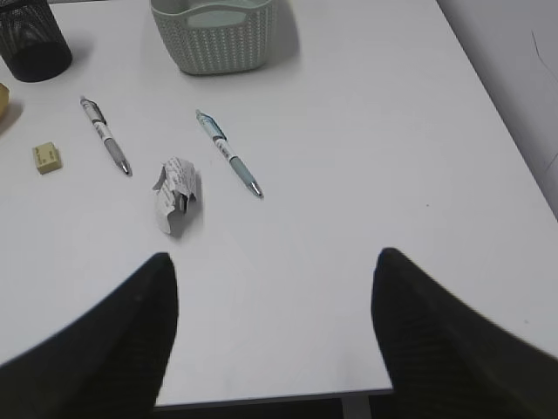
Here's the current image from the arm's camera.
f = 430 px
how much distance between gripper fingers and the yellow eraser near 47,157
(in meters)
Distance is 0.411 m.
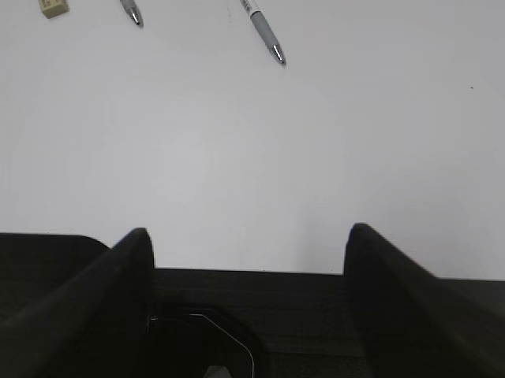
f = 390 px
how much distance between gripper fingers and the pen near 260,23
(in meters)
Distance is 0.280 m.
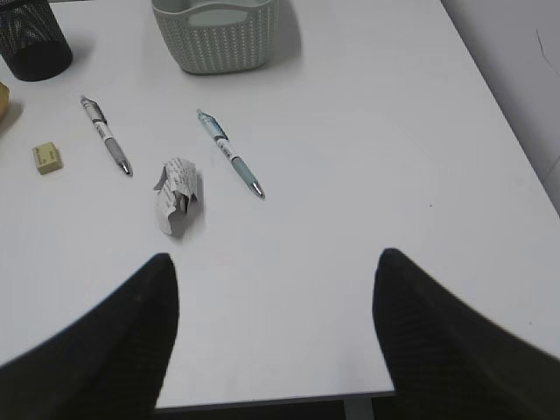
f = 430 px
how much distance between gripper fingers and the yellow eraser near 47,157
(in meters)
Distance is 0.409 m.
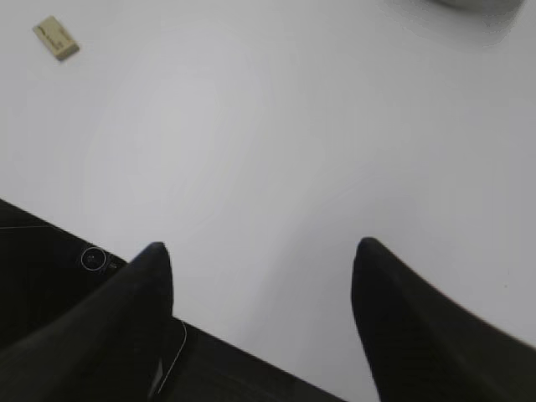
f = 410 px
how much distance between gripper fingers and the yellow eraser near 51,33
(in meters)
Distance is 0.330 m.
